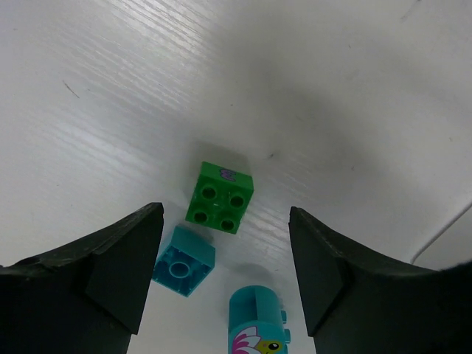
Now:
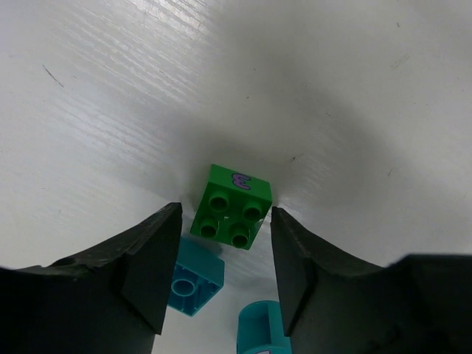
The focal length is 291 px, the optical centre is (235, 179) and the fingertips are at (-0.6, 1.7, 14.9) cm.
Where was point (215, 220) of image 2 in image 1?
[206, 207]
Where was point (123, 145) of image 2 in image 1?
[127, 146]
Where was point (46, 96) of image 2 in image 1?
[64, 106]
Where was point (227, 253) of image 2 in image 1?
[218, 239]
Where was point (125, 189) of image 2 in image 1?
[128, 184]
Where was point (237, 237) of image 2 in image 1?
[225, 222]
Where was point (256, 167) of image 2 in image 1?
[240, 163]
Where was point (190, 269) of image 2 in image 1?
[186, 252]
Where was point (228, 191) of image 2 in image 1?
[216, 183]
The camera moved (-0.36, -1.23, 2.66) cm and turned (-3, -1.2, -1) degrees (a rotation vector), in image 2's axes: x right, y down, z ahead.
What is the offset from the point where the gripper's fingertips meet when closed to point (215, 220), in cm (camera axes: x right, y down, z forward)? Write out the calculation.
Same point in image 1: (206, 207)
Lens distortion: small
Without the rotation = (206, 207) rotated by (3, 1.2, 1) degrees = (212, 191)
Shift in y = 191 - 220 = -29 px
Pixels from centre = 191 - 179 = 12 px
Depth = (focal length * move down - pixels from centre * move ahead) / shift = (291 * (-1.23) - 12 * 2.66) / (-29) = (-357.93 - 31.92) / (-29) = -389.85 / (-29) = 13.4 cm
Right of the camera = (x - centre x) * depth / focal length = (215 - 235) * 13.4 / 291 = -0.9 cm
Down from the camera = (y - centre y) * depth / focal length = (220 - 179) * 13.4 / 291 = 1.9 cm
From the fingertips = (right, down, depth) - fingertips = (-0.9, 1.9, 13.4) - (-0.6, 1.7, 14.9) = (-0.3, 0.2, -1.5) cm
Between the fingers? maybe
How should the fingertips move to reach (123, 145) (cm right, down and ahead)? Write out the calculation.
Same point in image 1: (127, 146)
Lens distortion: small
Without the rotation = (127, 146) rotated by (3, 1.2, 1) degrees = (134, 129)
Shift in y = 129 - 145 = -16 px
Pixels from centre = 129 - 179 = -50 px
Depth = (focal length * move down - pixels from centre * move ahead) / shift = (291 * (-1.23) - (-50) * 2.66) / (-16) = (-357.93 - (-133)) / (-16) = -224.93 / (-16) = 14.1 cm
Right of the camera = (x - centre x) * depth / focal length = (123 - 235) * 14.1 / 291 = -5.4 cm
Down from the camera = (y - centre y) * depth / focal length = (145 - 179) * 14.1 / 291 = -1.6 cm
From the fingertips = (right, down, depth) - fingertips = (-5.4, -1.6, 14.1) - (-0.6, 1.7, 14.9) = (-4.8, -3.3, -0.8) cm
Between the fingers? no
